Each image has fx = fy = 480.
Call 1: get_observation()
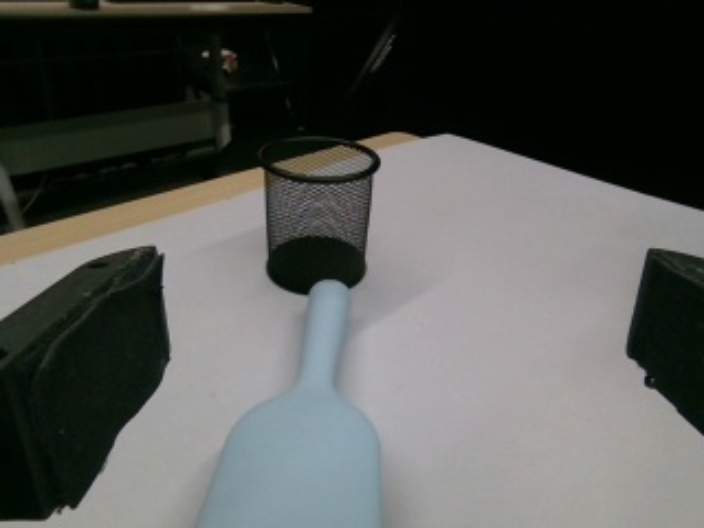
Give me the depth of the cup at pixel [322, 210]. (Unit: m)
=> 0.334 metres
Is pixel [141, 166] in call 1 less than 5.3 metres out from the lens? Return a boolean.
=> true
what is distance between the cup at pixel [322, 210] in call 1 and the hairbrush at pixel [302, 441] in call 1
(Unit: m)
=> 0.167 metres
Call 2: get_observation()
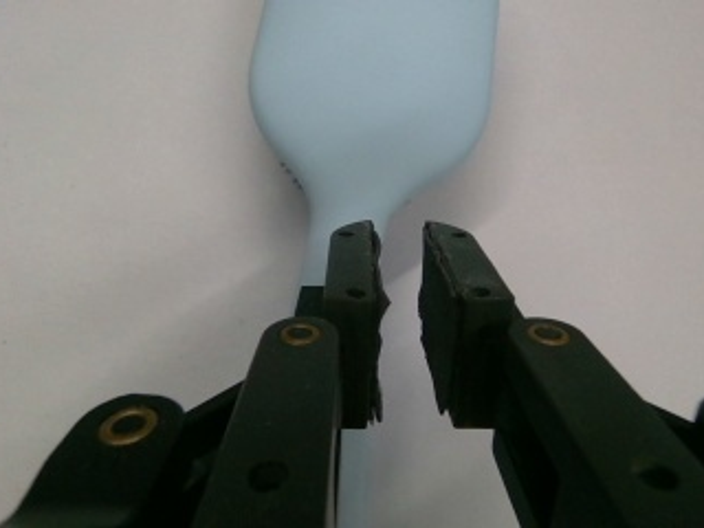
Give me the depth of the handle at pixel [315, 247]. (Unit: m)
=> 0.118 metres
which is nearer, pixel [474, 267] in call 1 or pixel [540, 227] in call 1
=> pixel [474, 267] in call 1
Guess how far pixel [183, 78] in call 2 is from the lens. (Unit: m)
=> 0.173 metres
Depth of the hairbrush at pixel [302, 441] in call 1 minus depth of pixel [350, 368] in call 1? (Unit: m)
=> -0.091 metres
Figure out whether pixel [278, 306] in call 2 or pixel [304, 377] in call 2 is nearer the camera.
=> pixel [304, 377] in call 2
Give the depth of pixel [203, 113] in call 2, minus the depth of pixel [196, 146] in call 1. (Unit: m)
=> -2.237 metres
